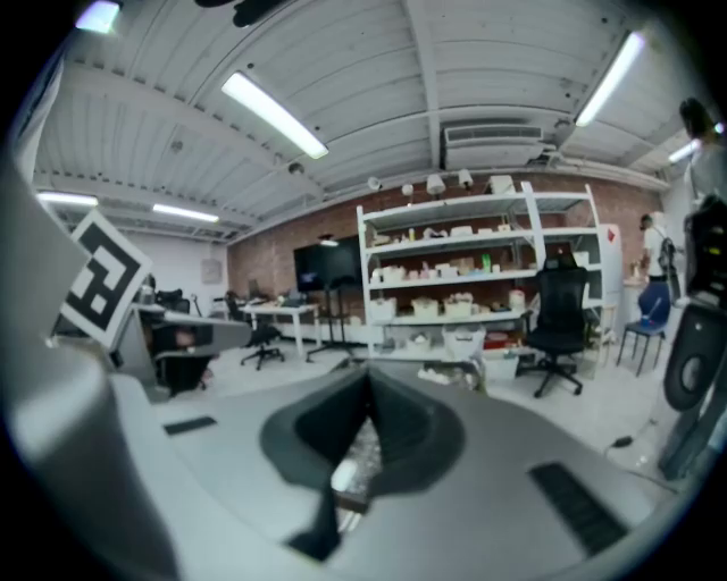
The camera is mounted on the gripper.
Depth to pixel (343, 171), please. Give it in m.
2.45 m

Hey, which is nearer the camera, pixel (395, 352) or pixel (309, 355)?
Pixel (395, 352)

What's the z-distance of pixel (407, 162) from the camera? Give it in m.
2.31 m

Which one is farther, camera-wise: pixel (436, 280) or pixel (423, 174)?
Pixel (423, 174)

